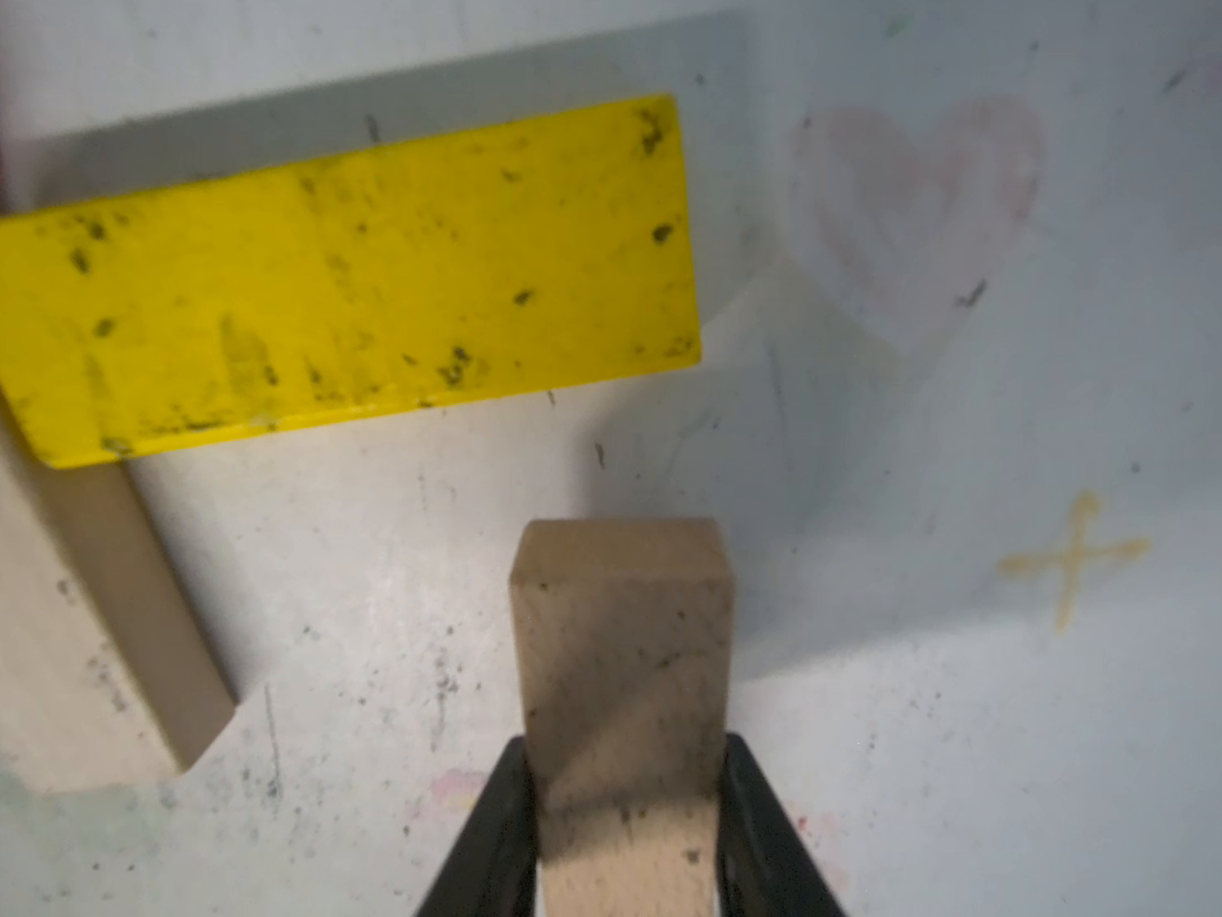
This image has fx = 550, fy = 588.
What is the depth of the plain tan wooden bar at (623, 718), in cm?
7.4
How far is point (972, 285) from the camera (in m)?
0.083
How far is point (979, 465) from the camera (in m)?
0.092
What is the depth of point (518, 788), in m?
0.080
